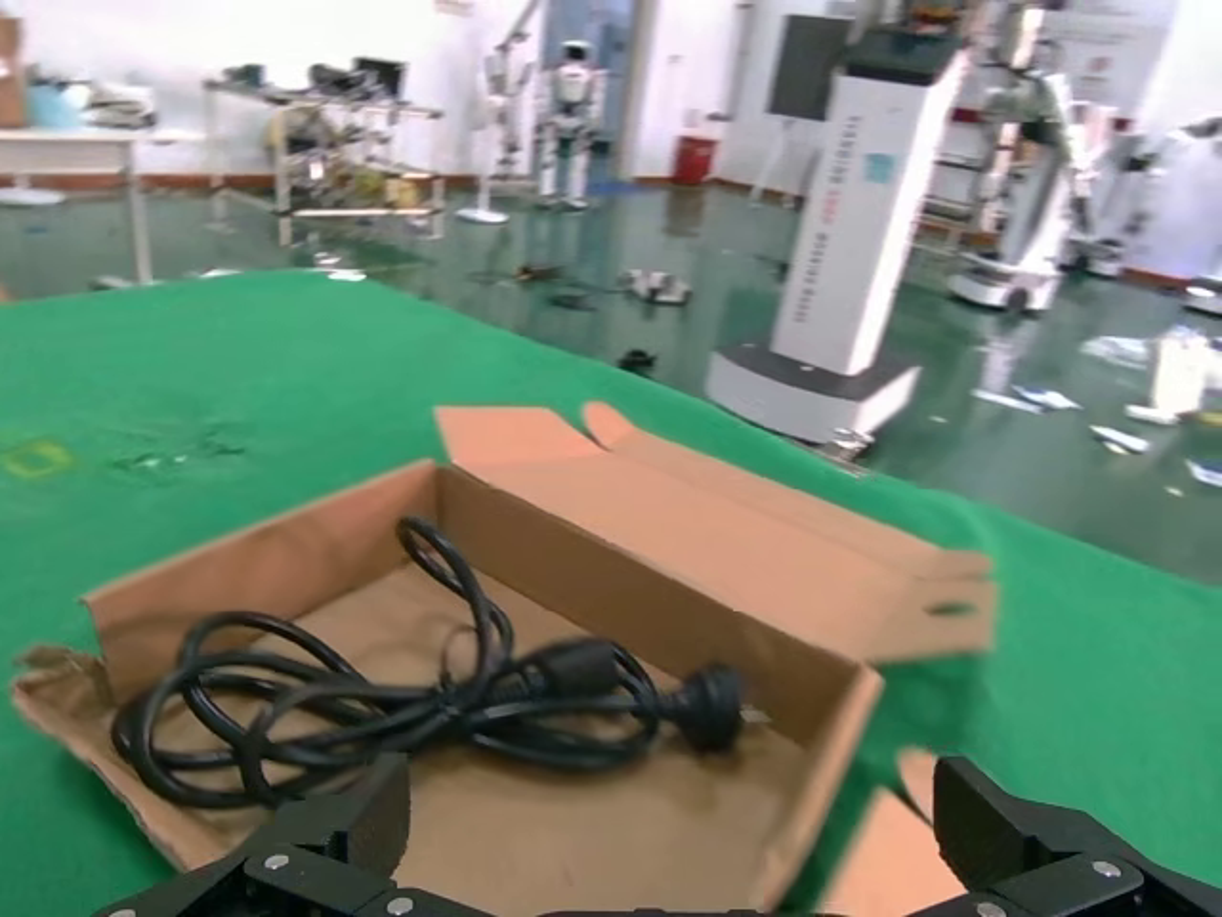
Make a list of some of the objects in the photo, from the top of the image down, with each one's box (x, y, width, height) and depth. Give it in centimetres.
- white mobile robot: [706, 4, 266, 443], 237.8 cm
- black monitor: [768, 15, 85, 107], 614.4 cm
- white humanoid robot: [538, 40, 69, 170], 565.3 cm
- black monitor: [353, 57, 56, 44], 422.8 cm
- white mobile robot: [949, 69, 160, 242], 465.6 cm
- metal cart: [202, 78, 243, 168], 453.8 cm
- white humanoid robot: [1077, 117, 145, 162], 531.5 cm
- red bin: [672, 136, 46, 49], 662.9 cm
- brown cardboard box: [13, 405, 976, 510], 40.1 cm
- black power cable: [111, 518, 632, 290], 29.3 cm
- brown cardboard box: [819, 791, 145, 126], 23.1 cm

